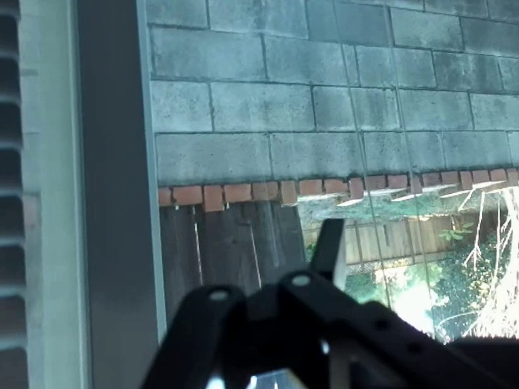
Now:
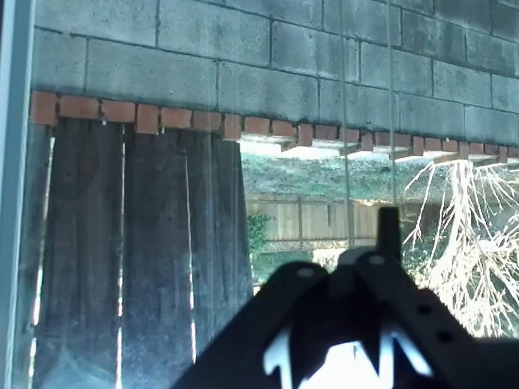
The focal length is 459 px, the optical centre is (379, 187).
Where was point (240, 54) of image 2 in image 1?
[287, 124]
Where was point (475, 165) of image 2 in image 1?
out of view
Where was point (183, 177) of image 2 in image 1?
[250, 247]
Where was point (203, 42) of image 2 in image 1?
[253, 119]
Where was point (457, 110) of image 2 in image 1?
[501, 138]
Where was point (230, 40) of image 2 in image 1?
[276, 113]
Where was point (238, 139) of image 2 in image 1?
[295, 202]
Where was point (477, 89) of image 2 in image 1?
[518, 114]
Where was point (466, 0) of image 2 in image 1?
[495, 28]
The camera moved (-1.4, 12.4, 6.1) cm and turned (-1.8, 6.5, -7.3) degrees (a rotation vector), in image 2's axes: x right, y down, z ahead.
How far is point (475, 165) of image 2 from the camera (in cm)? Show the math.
Match in image 1: out of view, so can't triangulate
Depth by eye ≈ 237.8 cm
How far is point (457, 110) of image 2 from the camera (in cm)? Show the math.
Match in image 1: (501, 138)
Lens distortion: small
With the camera's turn undone = (501, 138) rotated by (1.8, -6.5, 7.3) degrees = (453, 137)
Shift in y = 137 - 110 = 27 px
Pixels from centre = 137 - 187 = -50 px
Depth = (focal length * move down - pixels from centre * move ahead) / shift = (459 * 12.4 - (-50) * 6.1) / 27 = (5691.6 - (-305)) / 27 = 5996.6 / 27 = 222.1 cm
